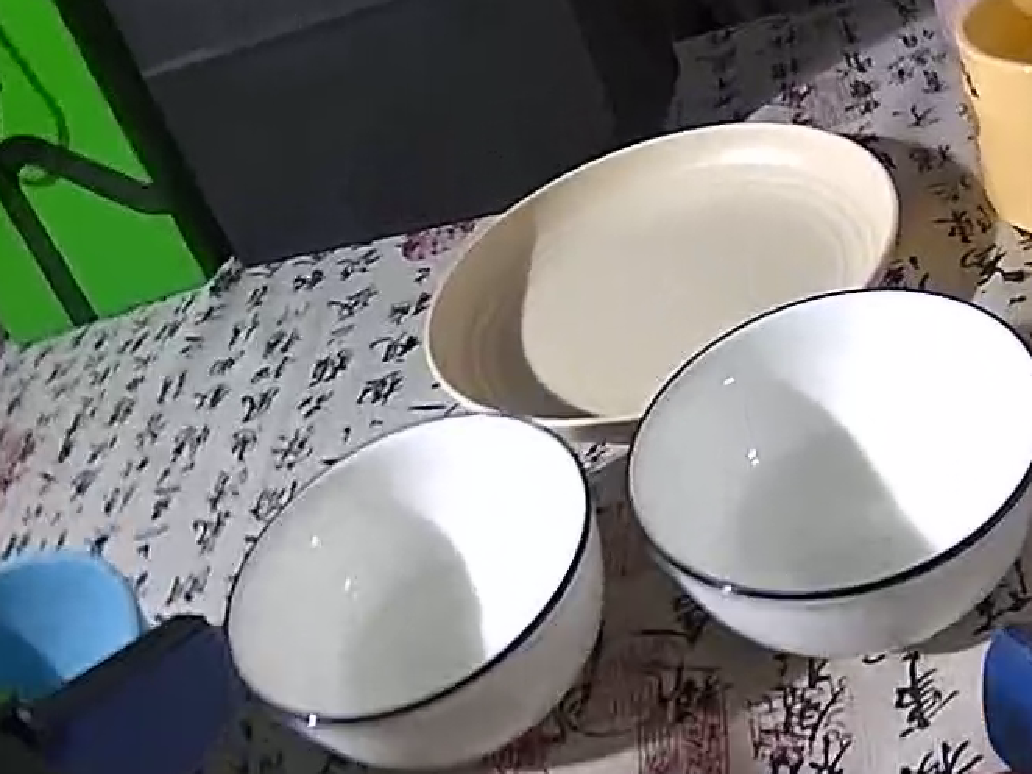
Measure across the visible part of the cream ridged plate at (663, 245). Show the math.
Physical size ≈ 20.5 cm
Edge pixels: (453, 396), (852, 142)
Apparent size = √((852 - 453)² + (396 - 142)²) = 473 px
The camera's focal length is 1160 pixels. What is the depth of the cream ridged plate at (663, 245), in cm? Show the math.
Depth = focal length × physical size / apparent size = 1160 × 20.5 / 473 = 50.3 cm
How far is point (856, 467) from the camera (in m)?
0.36
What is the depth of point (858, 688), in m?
0.32
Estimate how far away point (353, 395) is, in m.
0.54
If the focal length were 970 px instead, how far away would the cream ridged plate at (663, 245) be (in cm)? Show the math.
Depth = focal length × physical size / apparent size = 970 × 20.5 / 473 = 42.0 cm
